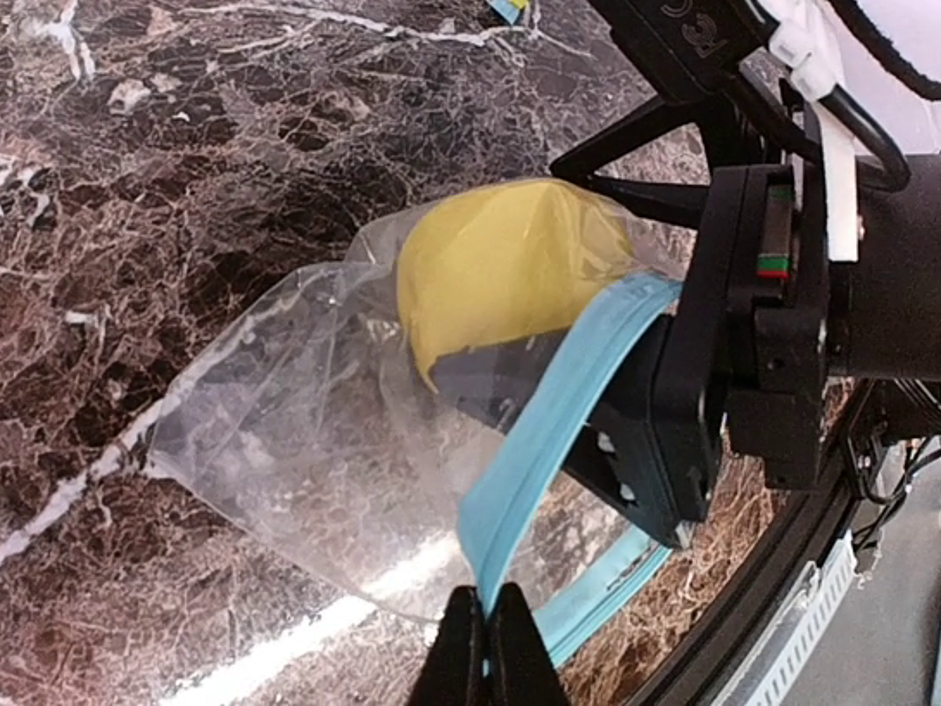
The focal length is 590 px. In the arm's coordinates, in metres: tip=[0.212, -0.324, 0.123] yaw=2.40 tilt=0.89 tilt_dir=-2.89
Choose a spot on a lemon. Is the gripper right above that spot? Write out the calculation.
Lemon: pixel (513, 264)
Going straight down, the gripper lands at: (301, 539)
Error right in the image: about 0.034 m
Error up in the image: about 0.078 m
Image right, in the arm's axes = (cos(yaw), sin(yaw)) = (cos(2.40), sin(2.40)) = (-0.737, 0.675)
Image up, in the arm's axes = (-sin(yaw), cos(yaw)) = (-0.675, -0.737)
Move = error right * image right + error up * image up = 0.034 * (-0.737, 0.675) + 0.078 * (-0.675, -0.737) = (-0.078, -0.035) m
Target = tip + move = (0.212, -0.324) + (-0.078, -0.035) = (0.134, -0.359) m
Length of the move = sqrt((-0.078)^2 + (-0.035)^2) = 0.085 m
Lined up (within 0.02 m)? 0.085 >= 0.02, so no
